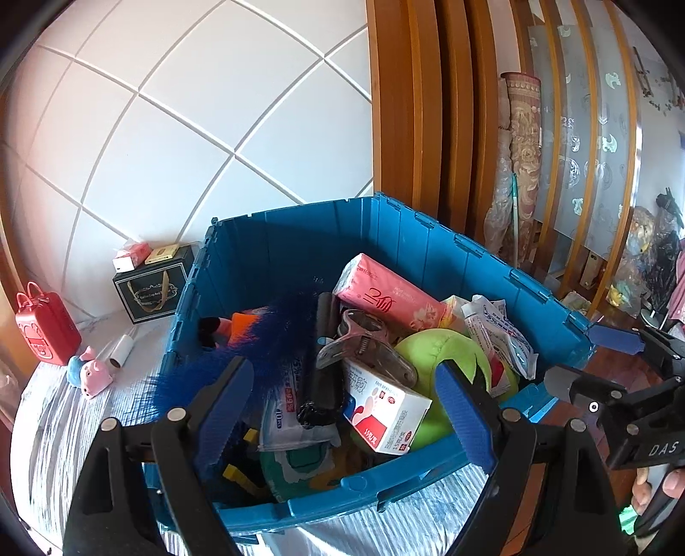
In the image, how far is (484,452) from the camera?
0.06m

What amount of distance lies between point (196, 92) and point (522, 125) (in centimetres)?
125.5

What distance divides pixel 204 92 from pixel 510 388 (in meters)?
0.98

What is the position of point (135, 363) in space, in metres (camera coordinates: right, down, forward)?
(-0.578, 0.210, 0.555)

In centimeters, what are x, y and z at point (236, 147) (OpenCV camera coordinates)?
(-32.6, -45.1, 69.3)

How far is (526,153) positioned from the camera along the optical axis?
80.6 centimetres

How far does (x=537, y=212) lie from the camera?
1.04 meters

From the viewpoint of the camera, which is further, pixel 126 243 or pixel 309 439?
pixel 126 243

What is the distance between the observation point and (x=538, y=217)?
3.452ft

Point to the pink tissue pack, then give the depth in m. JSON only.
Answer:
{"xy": [387, 297], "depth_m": 0.273}

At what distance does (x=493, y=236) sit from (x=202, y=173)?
115.7cm

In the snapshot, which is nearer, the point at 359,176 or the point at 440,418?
the point at 440,418

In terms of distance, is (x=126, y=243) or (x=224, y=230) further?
(x=126, y=243)

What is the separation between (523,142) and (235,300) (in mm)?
1245

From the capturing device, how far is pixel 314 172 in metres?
0.82

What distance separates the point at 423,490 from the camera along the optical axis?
29.8 centimetres

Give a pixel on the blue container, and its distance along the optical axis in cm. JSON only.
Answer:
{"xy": [299, 243], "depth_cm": 64.0}

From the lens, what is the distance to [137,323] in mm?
703

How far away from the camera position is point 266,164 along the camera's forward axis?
29.70 inches
